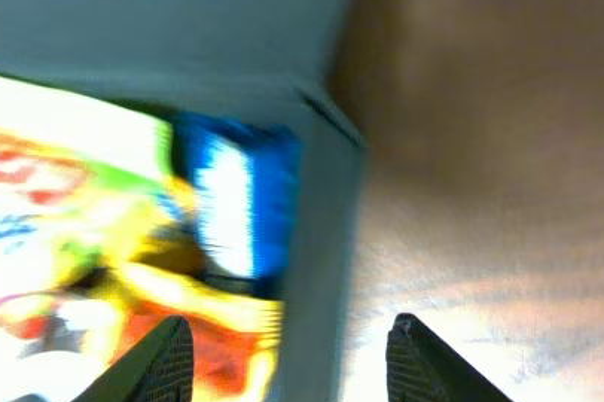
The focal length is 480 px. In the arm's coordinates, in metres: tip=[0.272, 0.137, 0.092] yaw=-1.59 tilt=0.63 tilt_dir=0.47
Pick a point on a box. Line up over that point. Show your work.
Box: pixel (131, 5)
Where the gripper would land: (370, 292)
Offset right in the picture ≈ -0.120 m
Offset up in the picture ≈ 0.139 m
Picture right, in the arm's axes = (cos(yaw), sin(yaw)) = (cos(-1.59), sin(-1.59)) = (-0.019, -1.000)
Picture up, in the arm's axes = (-sin(yaw), cos(yaw)) = (1.000, -0.019)
Move = offset right × picture right + offset up × picture up = -0.120 × (-0.019, -1.000) + 0.139 × (1.000, -0.019) = (0.141, 0.117) m
New position = tip + move = (0.272, 0.137) + (0.141, 0.117) = (0.413, 0.254) m
Length of the move = √(0.141² + 0.117²) = 0.183 m
Lined up already (within 0.02 m)? 0.183 ≥ 0.02, so no
